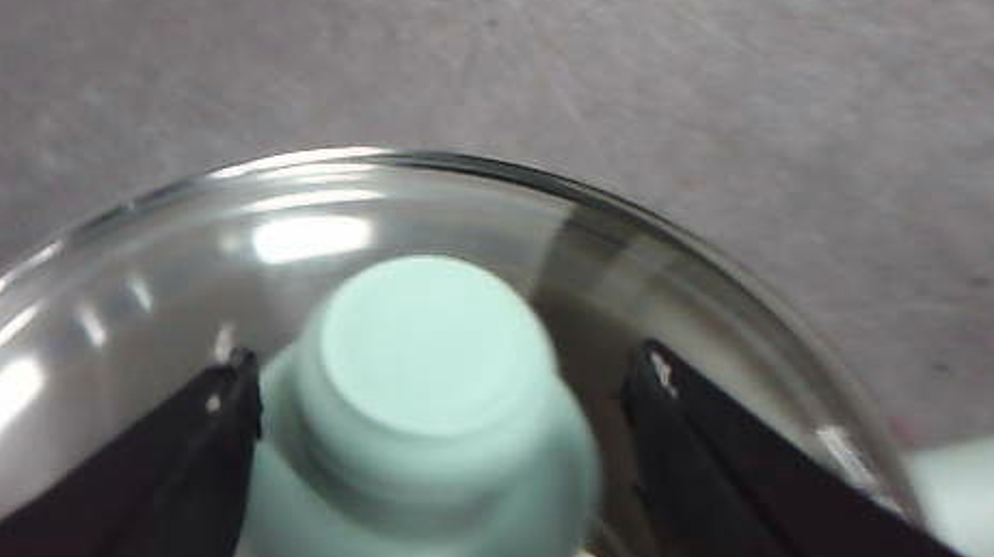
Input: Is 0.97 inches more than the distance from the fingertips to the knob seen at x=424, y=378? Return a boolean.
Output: true
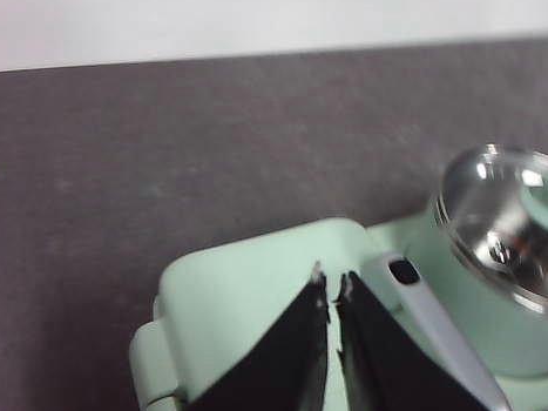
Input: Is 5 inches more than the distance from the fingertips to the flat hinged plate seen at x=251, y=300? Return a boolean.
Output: false
